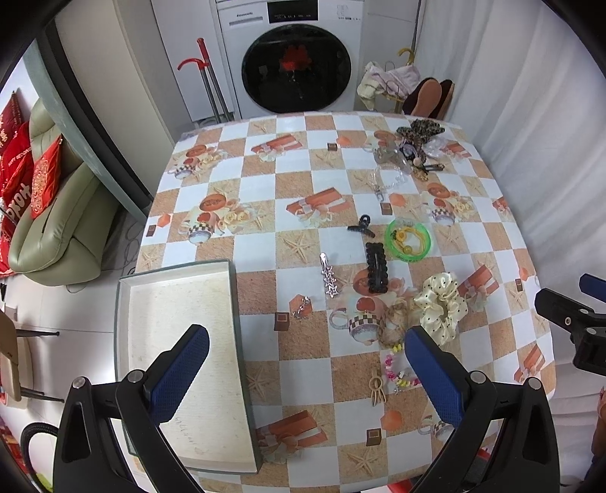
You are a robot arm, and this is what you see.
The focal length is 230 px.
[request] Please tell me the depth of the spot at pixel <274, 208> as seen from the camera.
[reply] 382mm
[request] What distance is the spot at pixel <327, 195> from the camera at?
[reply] 390mm
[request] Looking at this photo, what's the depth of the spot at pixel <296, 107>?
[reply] 951mm
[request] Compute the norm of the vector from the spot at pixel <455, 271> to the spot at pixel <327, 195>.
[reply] 252mm
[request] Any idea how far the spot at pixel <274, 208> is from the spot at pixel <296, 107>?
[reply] 859mm
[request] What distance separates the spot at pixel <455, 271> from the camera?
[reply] 326mm
